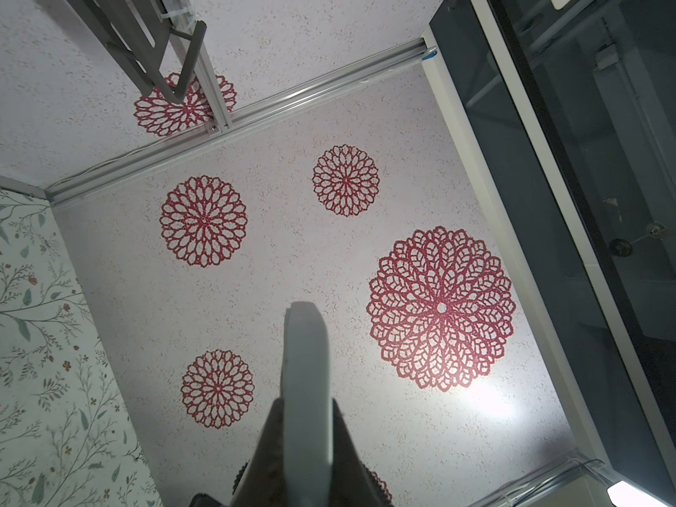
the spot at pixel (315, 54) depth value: 23.5 inches
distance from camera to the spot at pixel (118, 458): 19.0 inches
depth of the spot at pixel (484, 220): 31.0 inches
